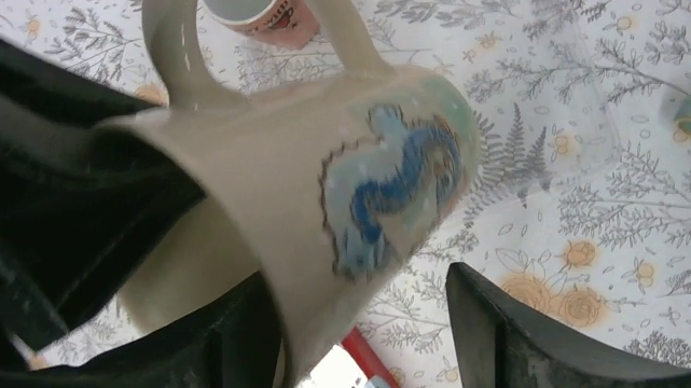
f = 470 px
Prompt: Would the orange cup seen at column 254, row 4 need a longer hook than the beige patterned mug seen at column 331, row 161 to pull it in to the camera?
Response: yes

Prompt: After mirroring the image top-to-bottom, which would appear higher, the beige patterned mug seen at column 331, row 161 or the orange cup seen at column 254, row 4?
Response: the beige patterned mug

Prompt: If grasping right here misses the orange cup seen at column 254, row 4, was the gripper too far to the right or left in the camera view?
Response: right

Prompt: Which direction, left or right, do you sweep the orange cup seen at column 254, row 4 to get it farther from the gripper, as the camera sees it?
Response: left

